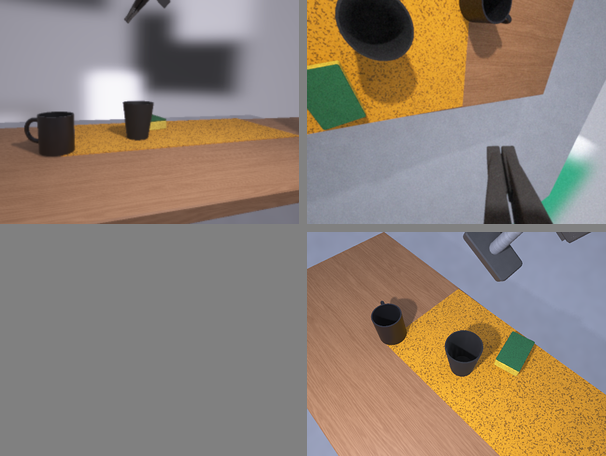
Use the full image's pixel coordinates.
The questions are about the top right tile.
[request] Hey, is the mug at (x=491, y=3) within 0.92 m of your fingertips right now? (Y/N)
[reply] Y
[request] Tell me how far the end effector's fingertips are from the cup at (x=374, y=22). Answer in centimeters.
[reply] 31.3 cm
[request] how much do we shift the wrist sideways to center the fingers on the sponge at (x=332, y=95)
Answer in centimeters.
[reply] left: 24.8 cm
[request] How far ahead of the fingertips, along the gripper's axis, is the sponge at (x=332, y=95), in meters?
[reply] 0.170 m
